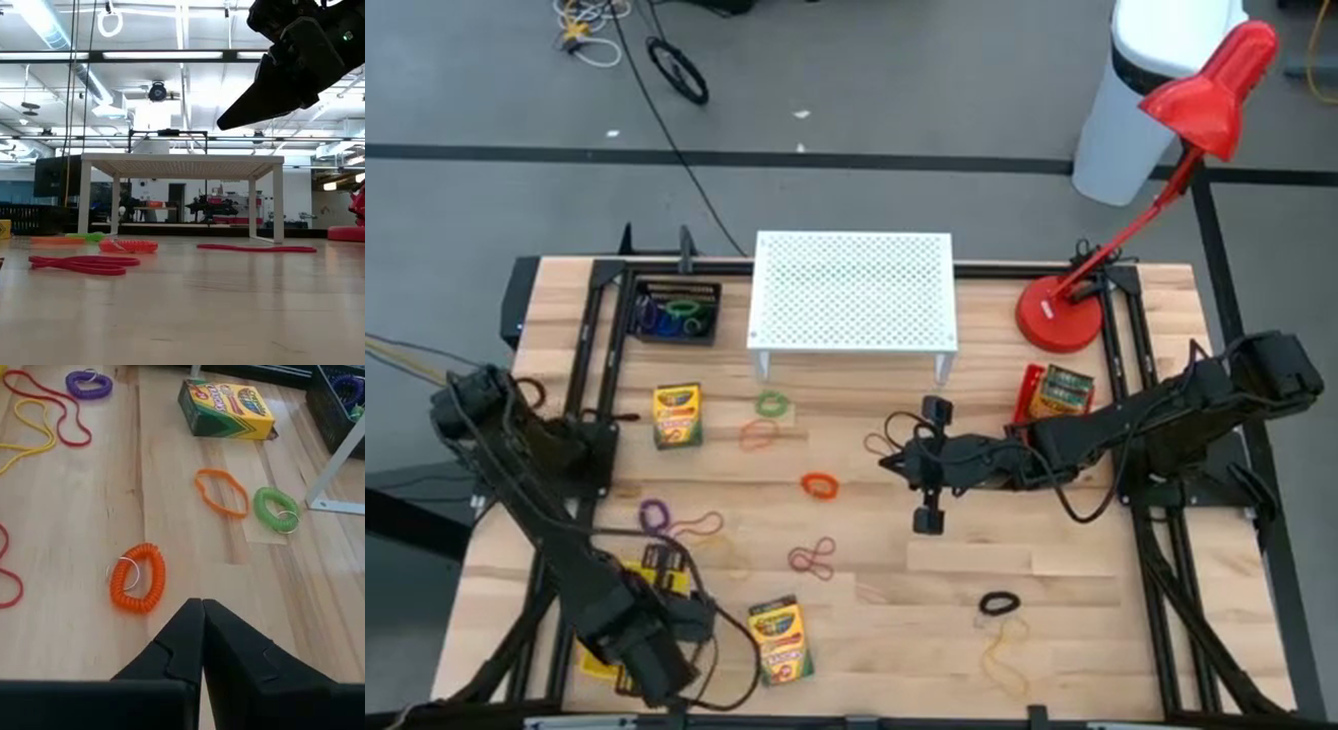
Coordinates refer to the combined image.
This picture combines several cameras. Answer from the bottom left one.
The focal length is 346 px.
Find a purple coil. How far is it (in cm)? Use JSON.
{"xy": [89, 384], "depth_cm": 40.1}
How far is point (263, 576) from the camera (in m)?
0.292
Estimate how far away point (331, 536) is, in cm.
34.2
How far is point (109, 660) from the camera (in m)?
0.223
